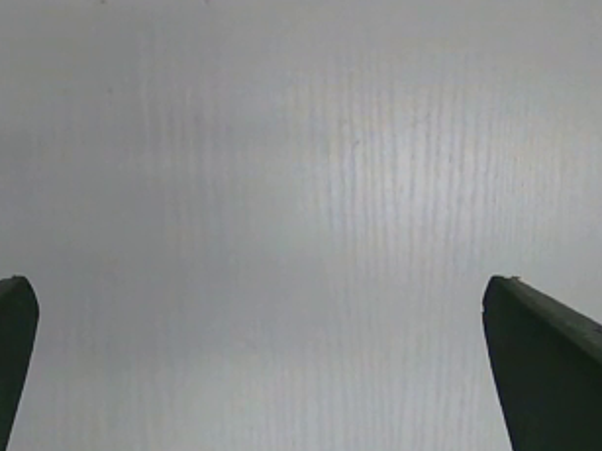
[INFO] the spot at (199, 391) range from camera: 30.1 cm
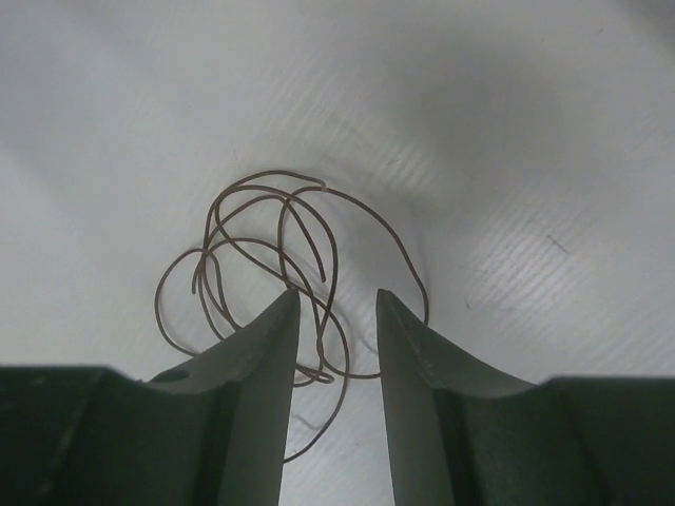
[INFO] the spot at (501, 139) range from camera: 15.9 cm
